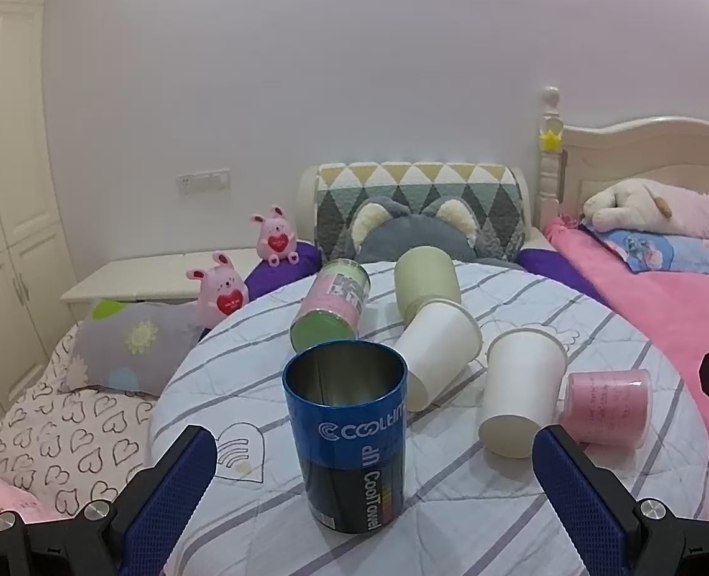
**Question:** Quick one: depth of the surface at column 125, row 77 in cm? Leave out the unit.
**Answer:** 123.8

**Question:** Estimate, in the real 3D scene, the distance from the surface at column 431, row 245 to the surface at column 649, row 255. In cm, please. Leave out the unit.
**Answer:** 67.9

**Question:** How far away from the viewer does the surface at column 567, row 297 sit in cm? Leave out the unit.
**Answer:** 48.2

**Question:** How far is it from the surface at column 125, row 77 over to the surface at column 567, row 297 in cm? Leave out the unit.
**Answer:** 174.2

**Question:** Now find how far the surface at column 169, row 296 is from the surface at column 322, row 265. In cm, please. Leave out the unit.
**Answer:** 53.8

